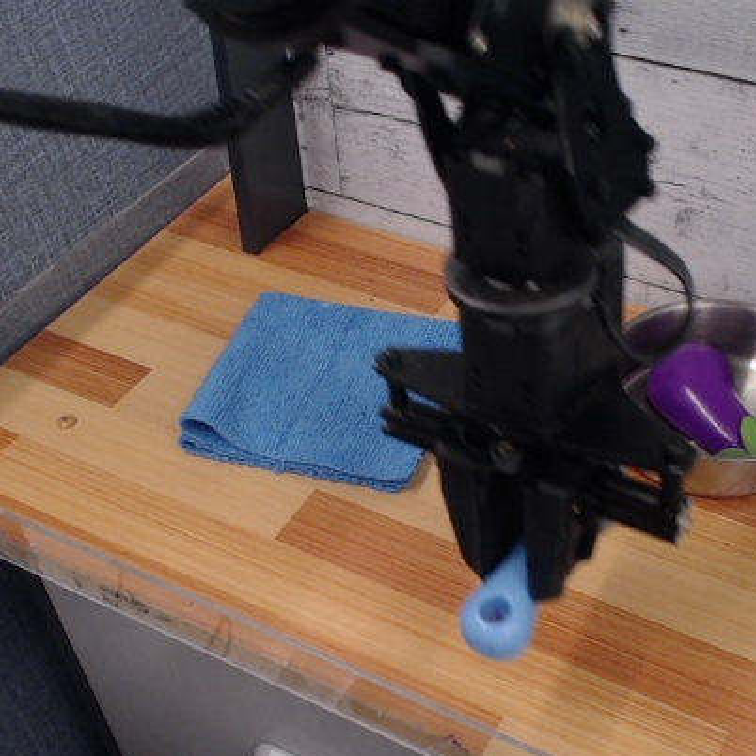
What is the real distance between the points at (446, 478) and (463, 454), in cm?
1.1
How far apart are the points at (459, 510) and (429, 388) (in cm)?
4.0
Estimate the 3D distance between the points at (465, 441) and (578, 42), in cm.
12.8
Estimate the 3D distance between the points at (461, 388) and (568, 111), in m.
0.10
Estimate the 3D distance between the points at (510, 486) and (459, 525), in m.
0.02
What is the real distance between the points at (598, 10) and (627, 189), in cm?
5.0
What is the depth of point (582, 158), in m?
0.27
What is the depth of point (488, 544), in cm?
36.2
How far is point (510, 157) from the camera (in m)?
0.27
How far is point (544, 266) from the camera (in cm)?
28.3
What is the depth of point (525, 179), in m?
0.27
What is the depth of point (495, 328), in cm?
30.2
